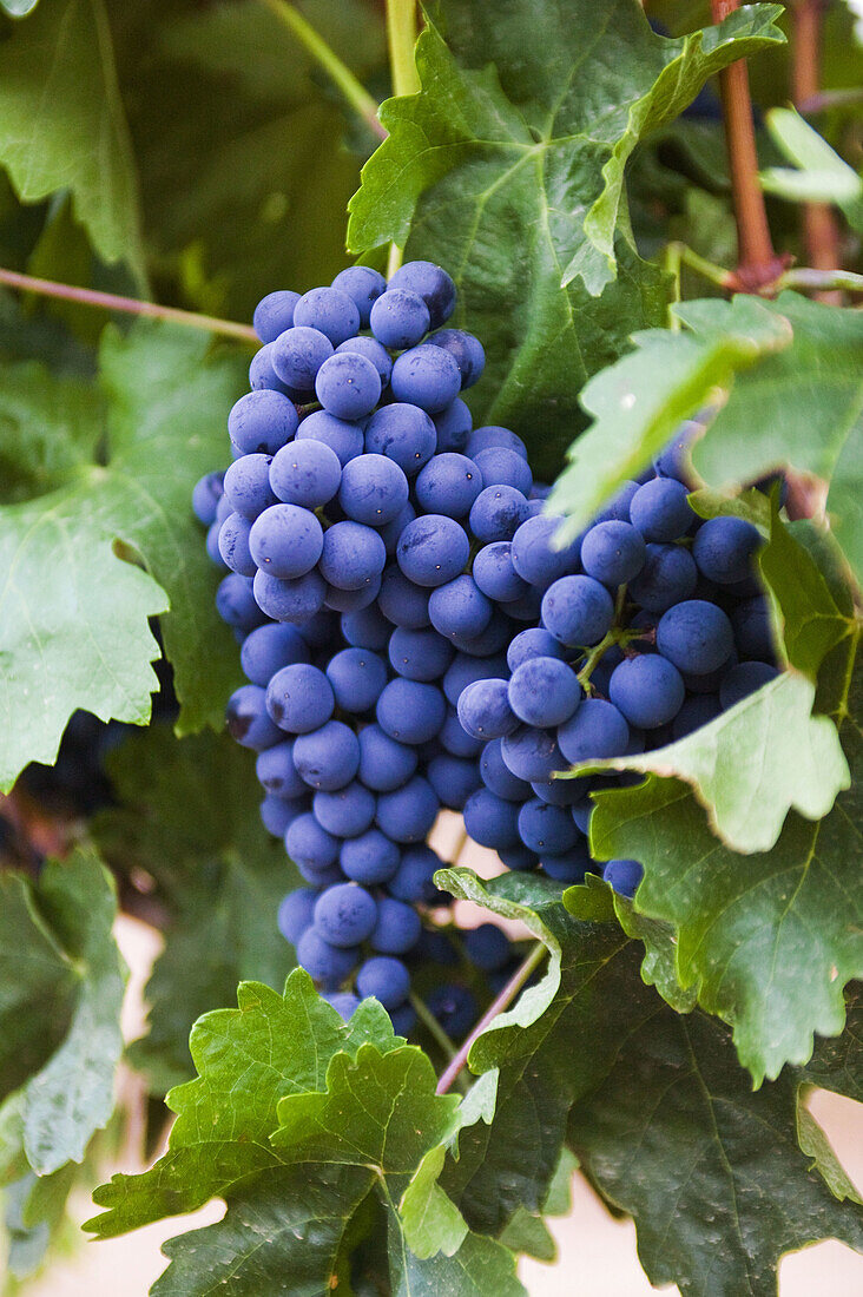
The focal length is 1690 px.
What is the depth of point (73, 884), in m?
0.499
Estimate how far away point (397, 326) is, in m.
0.379
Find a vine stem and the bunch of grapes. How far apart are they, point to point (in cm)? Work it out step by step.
Vine stem: pixel (491, 1015), depth ≈ 40.2 cm
Bunch of grapes: pixel (442, 625), depth ≈ 37.8 cm
Gap across the image ≈ 9.4 cm
Depth gap = 40.2 - 37.8 = 2.4 cm
Distance = √(gap across the image² + depth gap²) = √(9.4² + 2.4²) = 9.7 cm
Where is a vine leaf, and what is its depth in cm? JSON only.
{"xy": [755, 903], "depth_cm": 35.3}
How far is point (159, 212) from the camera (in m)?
0.562
